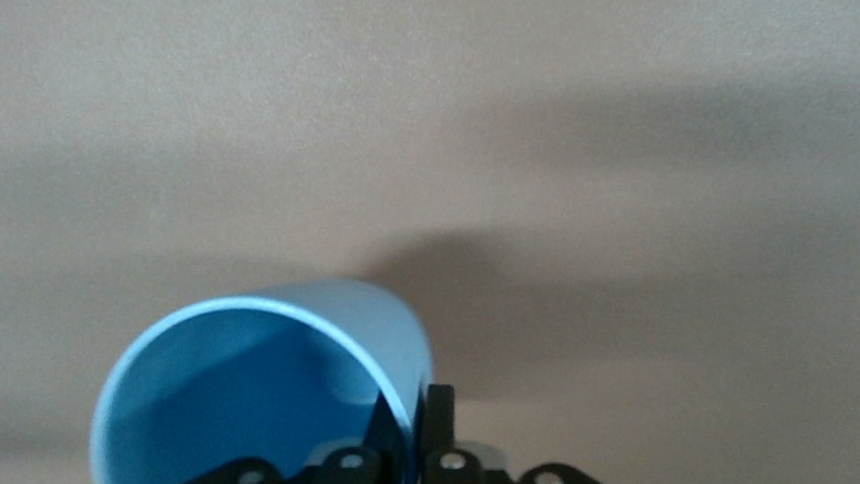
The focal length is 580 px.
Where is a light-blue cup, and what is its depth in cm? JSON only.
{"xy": [255, 402], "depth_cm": 19.9}
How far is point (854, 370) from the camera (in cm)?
24.8
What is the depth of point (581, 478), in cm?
11.4
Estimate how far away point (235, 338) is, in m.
0.193
